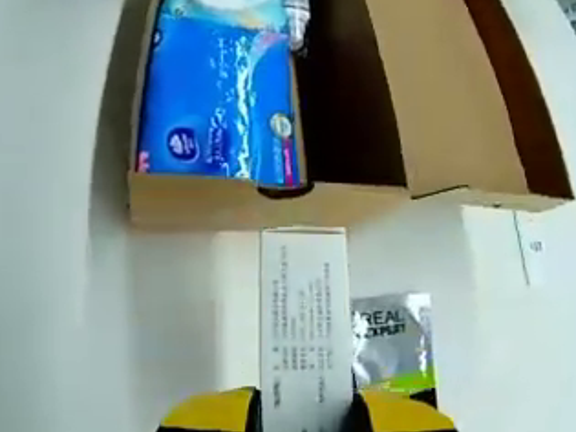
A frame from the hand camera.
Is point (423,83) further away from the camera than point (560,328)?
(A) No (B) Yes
(A)
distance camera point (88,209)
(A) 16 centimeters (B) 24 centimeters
(B)
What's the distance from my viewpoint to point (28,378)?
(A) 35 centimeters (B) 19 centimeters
(B)
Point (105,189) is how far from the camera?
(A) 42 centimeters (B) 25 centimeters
(B)
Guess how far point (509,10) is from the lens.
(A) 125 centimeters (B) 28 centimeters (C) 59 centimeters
(C)
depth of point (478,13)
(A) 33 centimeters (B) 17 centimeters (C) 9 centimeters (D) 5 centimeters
(A)
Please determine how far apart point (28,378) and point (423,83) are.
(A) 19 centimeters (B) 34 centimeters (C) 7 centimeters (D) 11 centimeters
(B)
